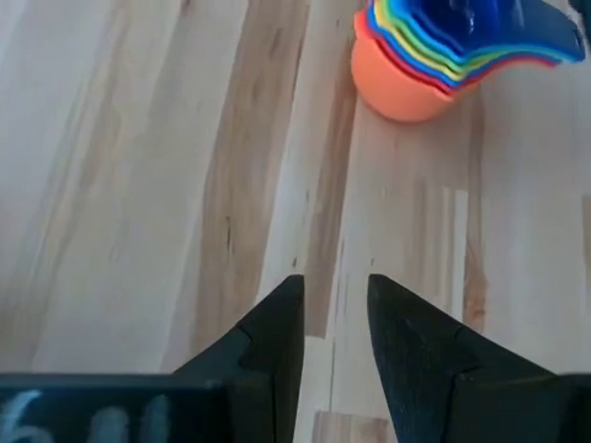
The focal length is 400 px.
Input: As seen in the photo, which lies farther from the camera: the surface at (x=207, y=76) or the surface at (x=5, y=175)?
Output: The surface at (x=207, y=76).
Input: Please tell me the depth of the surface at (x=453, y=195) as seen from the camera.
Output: 274 millimetres.
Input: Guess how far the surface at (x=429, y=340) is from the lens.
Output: 69 millimetres.
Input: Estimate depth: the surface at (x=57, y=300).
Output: 216 millimetres.
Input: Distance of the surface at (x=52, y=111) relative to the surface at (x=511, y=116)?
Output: 318 millimetres.
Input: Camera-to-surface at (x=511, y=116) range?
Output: 301 millimetres.
